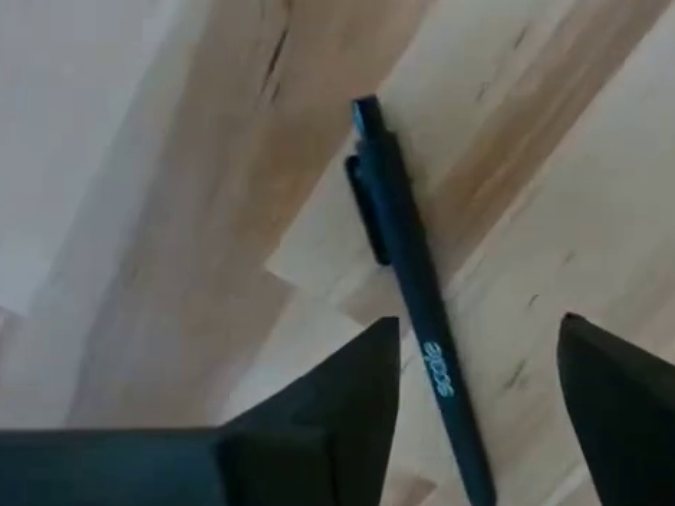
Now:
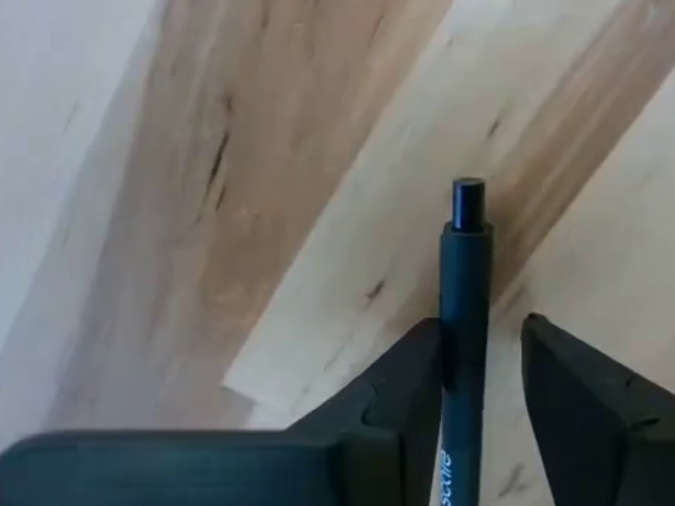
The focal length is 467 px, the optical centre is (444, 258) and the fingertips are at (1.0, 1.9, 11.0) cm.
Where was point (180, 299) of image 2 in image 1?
[234, 183]
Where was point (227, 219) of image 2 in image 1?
[280, 111]
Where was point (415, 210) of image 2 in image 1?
[446, 114]
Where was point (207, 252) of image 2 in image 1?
[260, 141]
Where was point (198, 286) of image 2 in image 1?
[250, 173]
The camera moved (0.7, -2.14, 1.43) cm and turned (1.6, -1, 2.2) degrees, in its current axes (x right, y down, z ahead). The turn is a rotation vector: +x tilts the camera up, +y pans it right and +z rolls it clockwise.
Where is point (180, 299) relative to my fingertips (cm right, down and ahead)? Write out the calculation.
In image 1: (234, 183)
Lens distortion: small
Without the rotation = (234, 183) rotated by (-1.6, 1, -2.2) degrees = (242, 205)
Shift in y = 205 − 299 = -94 px
Pixels from centre = 205 − 258 = -53 px
Depth = (focal length × move down − pixels from centre × move ahead) ÷ shift = (467 × (-2.14) − (-53) × 1.43) ÷ (-94) = (-999.38 − (-75.79)) ÷ (-94) = -923.59 ÷ (-94) = 9.8 cm
Right of the camera = (x − centre x) × depth ÷ focal length = (180 − 444) × 9.8 ÷ 467 = -5.5 cm
Down from the camera = (y − centre y) × depth ÷ focal length = (299 − 258) × 9.8 ÷ 467 = 0.9 cm
Offset = (right, down, depth) − fingertips = (-5.5, 0.9, 9.8) − (1.0, 1.9, 11.0) = (-6.5, -1.0, -1.2) cm
Between the fingers? no
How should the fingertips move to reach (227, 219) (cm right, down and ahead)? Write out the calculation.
In image 1: (280, 111)
Lens distortion: small
Without the rotation = (280, 111) rotated by (-1.6, 1, -2.2) degrees = (285, 132)
Shift in y = 132 − 219 = -87 px
Pixels from centre = 132 − 258 = -126 px
Depth = (focal length × move down − pixels from centre × move ahead) ÷ shift = (467 × (-2.14) − (-126) × 1.43) ÷ (-87) = (-999.38 − (-180.18)) ÷ (-87) = -819.2 ÷ (-87) = 9.4 cm
Right of the camera = (x − centre x) × depth ÷ focal length = (227 − 444) × 9.4 ÷ 467 = -4.4 cm
Down from the camera = (y − centre y) × depth ÷ focal length = (219 − 258) × 9.4 ÷ 467 = -0.8 cm
Offset = (right, down, depth) − fingertips = (-4.4, -0.8, 9.4) − (1.0, 1.9, 11.0) = (-5.4, -2.7, -1.6) cm
Between the fingers? no
